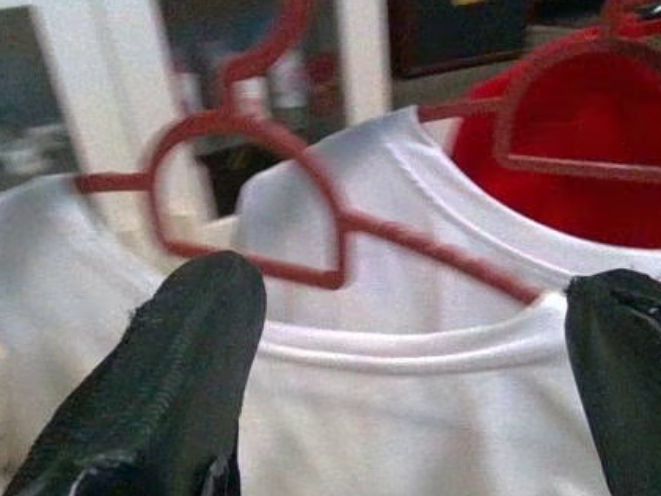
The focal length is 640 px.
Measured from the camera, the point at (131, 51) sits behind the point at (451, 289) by forty-four centimetres.
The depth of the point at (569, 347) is ten centimetres.
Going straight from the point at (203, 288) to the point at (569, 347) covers six centimetres.
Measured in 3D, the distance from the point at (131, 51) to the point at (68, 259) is fifty-five centimetres.
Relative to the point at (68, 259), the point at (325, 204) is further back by seven centimetres.
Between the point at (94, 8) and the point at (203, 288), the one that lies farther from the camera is the point at (94, 8).
